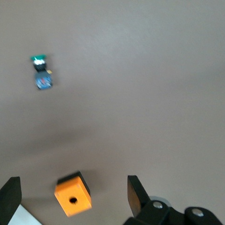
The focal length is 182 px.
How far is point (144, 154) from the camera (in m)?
0.511
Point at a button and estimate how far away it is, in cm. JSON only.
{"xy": [43, 75], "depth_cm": 42.8}
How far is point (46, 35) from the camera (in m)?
0.429
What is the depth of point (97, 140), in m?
0.498
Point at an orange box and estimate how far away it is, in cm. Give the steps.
Pixel: (72, 193)
Endpoints: (65, 177), (80, 212)
Size in the image = sqrt((80 - 65)^2 + (212 - 177)^2) = 38 px
Actual size ≈ 9.9 cm
Depth = focal length * actual size / size in the image = 182 * 9.9 / 38 = 47.4 cm
